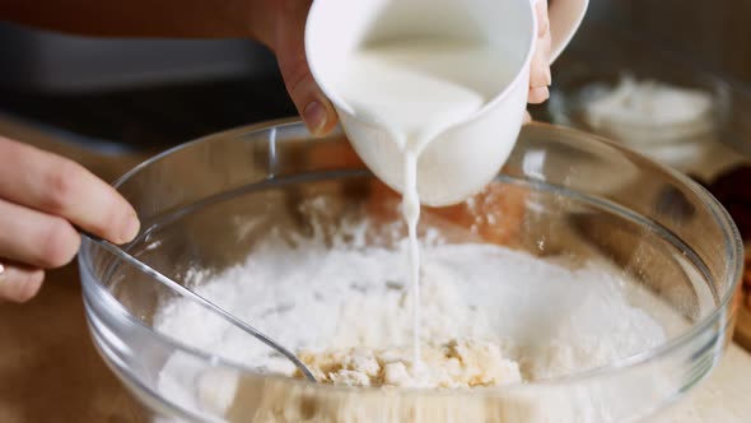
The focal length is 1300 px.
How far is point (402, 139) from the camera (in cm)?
46.3
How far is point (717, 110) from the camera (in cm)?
75.2
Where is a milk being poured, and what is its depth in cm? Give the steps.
Location: (420, 105)
Endpoints: (415, 365), (428, 38)
Span in pixels = √((428 - 415)² + (365 - 38)²) = 327 px
Actual span ≈ 11.9 cm
Distance from the camera = focal length · actual span / span in pixels = 1300 · 11.9 / 327 = 47.3 cm
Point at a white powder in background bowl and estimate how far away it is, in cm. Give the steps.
Location: (648, 110)
Endpoints: (583, 106), (712, 114)
Span in pixels = √((712 - 583)² + (114 - 106)²) = 129 px
Actual span ≈ 7.5 cm
Distance from the camera = focal length · actual span / span in pixels = 1300 · 7.5 / 129 = 75.6 cm
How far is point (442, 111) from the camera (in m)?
0.465
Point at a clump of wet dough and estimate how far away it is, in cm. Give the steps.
Location: (405, 373)
Endpoints: (308, 366), (517, 366)
Span in pixels = 517 - 308 = 209 px
Actual span ≈ 8.4 cm
Distance from the camera = focal length · actual span / span in pixels = 1300 · 8.4 / 209 = 52.2 cm
